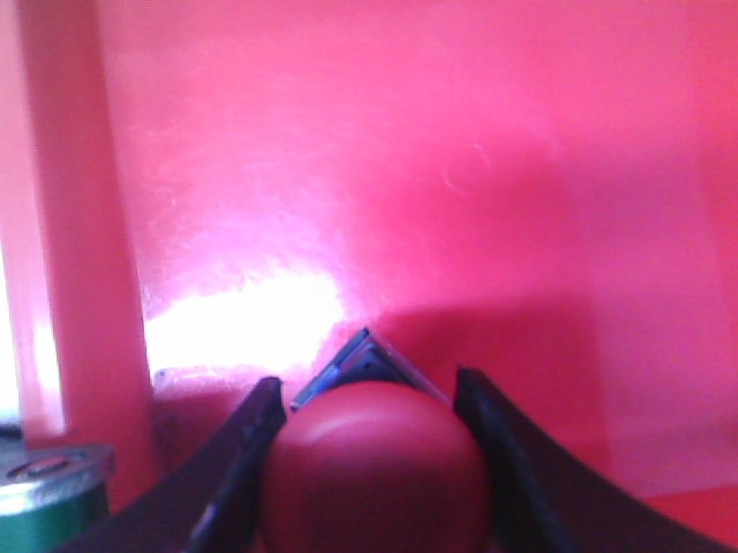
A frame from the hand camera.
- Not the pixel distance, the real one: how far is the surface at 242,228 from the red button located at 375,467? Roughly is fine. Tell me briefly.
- Just about 0.12m.
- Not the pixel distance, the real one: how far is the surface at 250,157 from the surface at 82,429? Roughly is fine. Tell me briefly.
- Just about 0.10m.
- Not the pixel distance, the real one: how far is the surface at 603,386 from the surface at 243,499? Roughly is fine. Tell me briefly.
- Just about 0.14m.
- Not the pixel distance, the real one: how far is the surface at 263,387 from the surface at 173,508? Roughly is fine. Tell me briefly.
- Just about 0.04m.
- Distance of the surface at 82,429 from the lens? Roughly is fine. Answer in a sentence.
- The surface at 82,429 sits about 0.16m away.
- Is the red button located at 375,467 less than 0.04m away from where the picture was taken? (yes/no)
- No
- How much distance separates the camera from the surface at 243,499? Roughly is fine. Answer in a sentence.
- The camera is 0.08m from the surface at 243,499.
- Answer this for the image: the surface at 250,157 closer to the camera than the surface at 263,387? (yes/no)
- No
